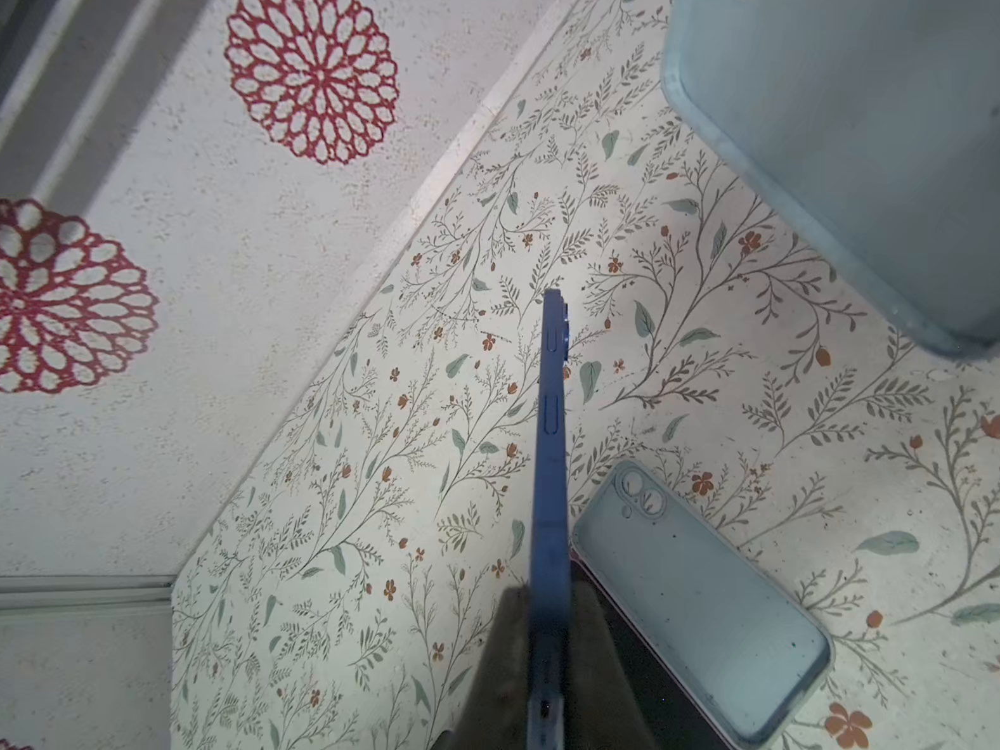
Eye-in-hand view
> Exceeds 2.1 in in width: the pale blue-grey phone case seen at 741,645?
Yep
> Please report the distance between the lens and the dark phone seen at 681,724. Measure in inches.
9.2 in from the camera.
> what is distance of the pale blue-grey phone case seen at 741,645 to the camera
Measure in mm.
235 mm from the camera.
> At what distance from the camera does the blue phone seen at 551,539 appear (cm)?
Close to 8.3 cm.
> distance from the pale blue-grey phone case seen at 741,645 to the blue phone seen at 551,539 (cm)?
~21.8 cm
